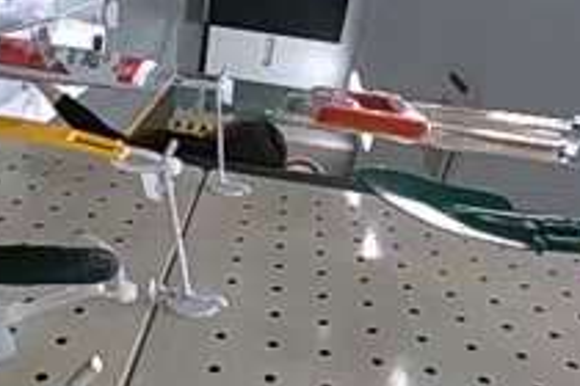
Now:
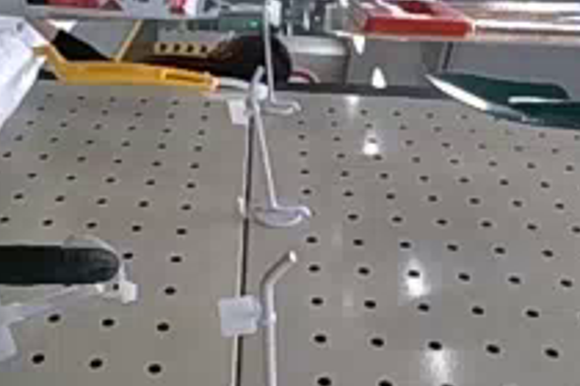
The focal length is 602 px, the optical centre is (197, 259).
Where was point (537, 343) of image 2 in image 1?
out of view
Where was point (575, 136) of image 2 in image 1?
[535, 253]
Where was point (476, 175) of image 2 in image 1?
[421, 283]
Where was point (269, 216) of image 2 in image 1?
[181, 303]
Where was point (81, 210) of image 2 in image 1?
out of view
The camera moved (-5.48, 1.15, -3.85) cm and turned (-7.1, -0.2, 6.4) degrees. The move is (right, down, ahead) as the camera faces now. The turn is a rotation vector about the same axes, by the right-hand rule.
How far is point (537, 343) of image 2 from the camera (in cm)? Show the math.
Same point in image 1: out of view, so can't triangulate
Depth by eye ≈ 30.8 cm
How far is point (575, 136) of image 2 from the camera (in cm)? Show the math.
Same point in image 1: (535, 253)
Lens distortion: small
Without the rotation = (535, 253) rotated by (7.1, 0.2, -6.4) degrees = (535, 139)
Parallax in x = 535 - 575 = -40 px
Pixels from centre = 535 - 197 = 338 px
Depth = (focal length * move right - pixels from centre * move ahead) / parallax = (602 * (-5.48) - 338 * (-3.85)) / (-40) = (-3298.96 - (-1301.3)) / (-40) = -1997.66 / (-40) = 49.9 cm
